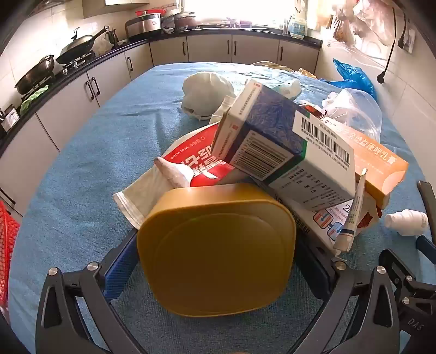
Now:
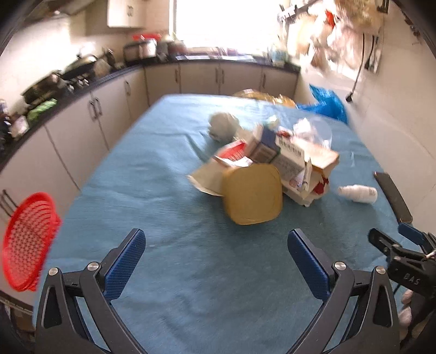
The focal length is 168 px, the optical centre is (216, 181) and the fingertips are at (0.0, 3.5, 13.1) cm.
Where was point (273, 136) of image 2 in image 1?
[289, 110]
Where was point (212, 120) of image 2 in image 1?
[185, 87]
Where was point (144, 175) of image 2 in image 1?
[84, 182]
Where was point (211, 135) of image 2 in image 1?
[186, 110]
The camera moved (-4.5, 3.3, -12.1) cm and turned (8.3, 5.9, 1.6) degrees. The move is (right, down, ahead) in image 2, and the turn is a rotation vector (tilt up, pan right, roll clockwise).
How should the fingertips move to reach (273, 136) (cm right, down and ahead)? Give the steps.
Match in image 1: (289, 110)
Lens distortion: too large to triangulate
Estimated depth: about 20.0 cm
Right of the camera: about 7.3 cm
Down from the camera: about -5.8 cm
Offset = (right, down, depth) - fingertips = (7.3, -5.8, 20.0) - (0.0, 3.5, 13.1) = (7.3, -9.3, 6.9) cm
Is that point where the fingertips would close? no
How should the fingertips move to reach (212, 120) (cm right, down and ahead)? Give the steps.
Match in image 1: (185, 87)
Lens distortion: large, but it has little effect on this depth
Without the rotation = (185, 87) rotated by (-8.3, -5.9, -1.6) degrees = (167, 116)
Parallax in x = 167 - 212 = -45 px
Pixels from centre = 167 - 216 = -49 px
Depth = (focal length * move right - pixels from centre * move ahead) / parallax = (168 * (-4.5) - (-49) * (-12.1)) / (-45) = (-756 - 592.9) / (-45) = -1348.9 / (-45) = 30.0 cm
Right of the camera: about -0.9 cm
Down from the camera: about -11.5 cm
Offset = (right, down, depth) - fingertips = (-0.9, -11.5, 30.0) - (0.0, 3.5, 13.1) = (-0.9, -15.0, 16.9) cm
Is that point where the fingertips would close? no
